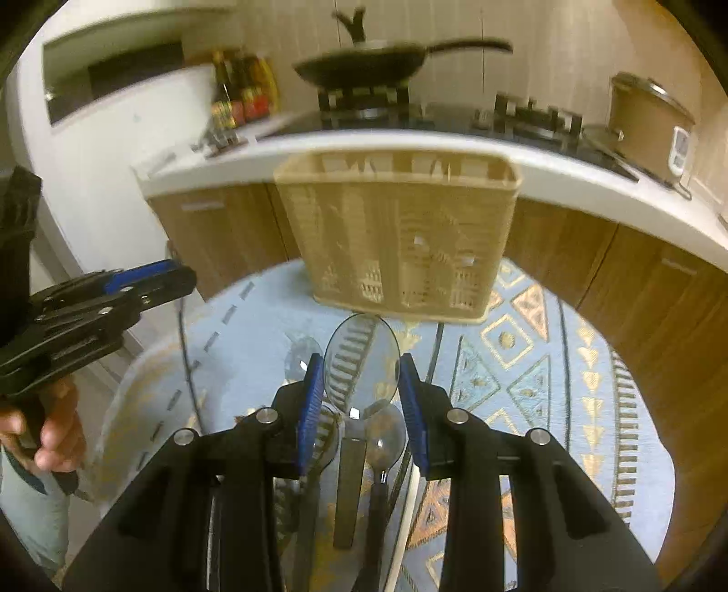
(1) Say the depth of the spot at pixel <374, 410>. [metres]
Solution: 0.211 m
(2) please estimate depth for the spot at pixel <425, 353>
[metres]
Solution: 0.243 m
(3) What distance separates the spot at pixel <185, 145> from the camera in metres?
Solution: 0.595 m
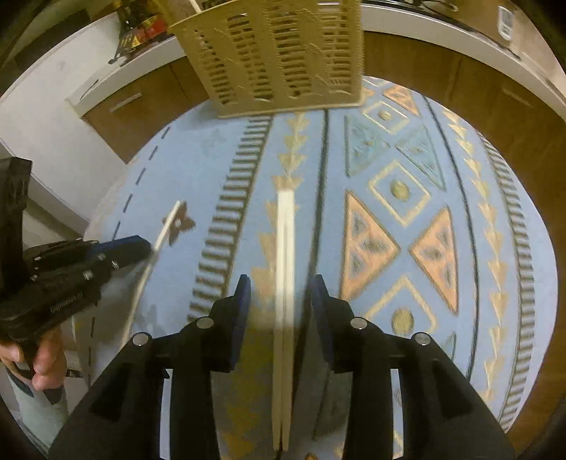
(4) Say the depth of the spot at pixel <182, 59>. [metres]
Solution: 0.305 m
(5) please estimate depth for the spot at pixel <249, 379>
[metres]
Solution: 0.123 m
(6) What distance separates the spot at pixel <329, 95> from the camera in metres?
Solution: 0.201 m
